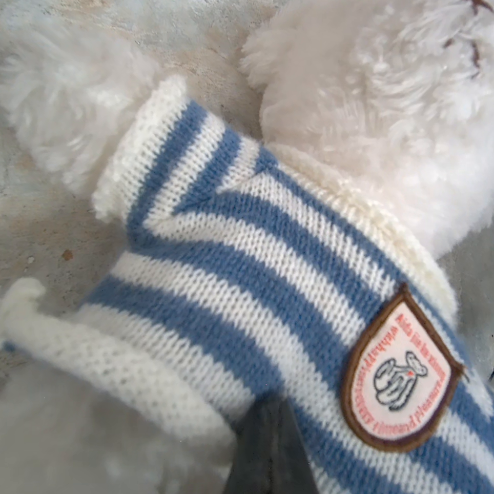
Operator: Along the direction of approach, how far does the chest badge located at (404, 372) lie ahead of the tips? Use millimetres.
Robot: 6 mm
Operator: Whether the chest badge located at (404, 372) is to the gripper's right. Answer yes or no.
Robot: yes
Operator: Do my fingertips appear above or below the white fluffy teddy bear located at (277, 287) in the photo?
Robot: below
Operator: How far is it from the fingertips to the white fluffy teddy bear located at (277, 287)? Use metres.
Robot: 0.035 m
